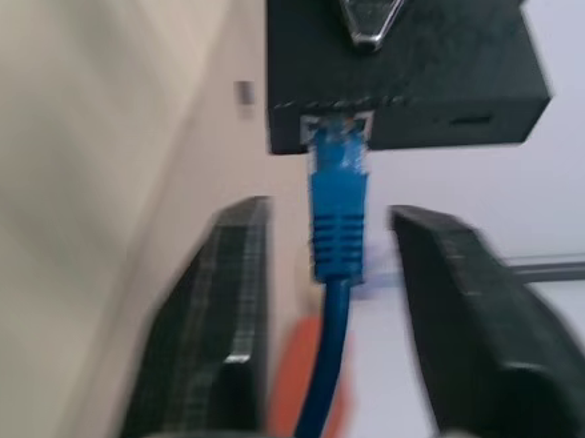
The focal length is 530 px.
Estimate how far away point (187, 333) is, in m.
0.064
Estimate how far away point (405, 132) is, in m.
0.116
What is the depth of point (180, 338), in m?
0.063
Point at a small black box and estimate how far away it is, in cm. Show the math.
Pixel: (455, 79)
Edge pixels: (267, 55), (530, 43)
Apparent span = sqrt((530 - 267)**2 + (55 - 43)**2) = 263 px
Physical span ~ 5.7 cm
Depth = focal length * physical span / apparent span = 530 * 5.7 / 263 = 11.5 cm
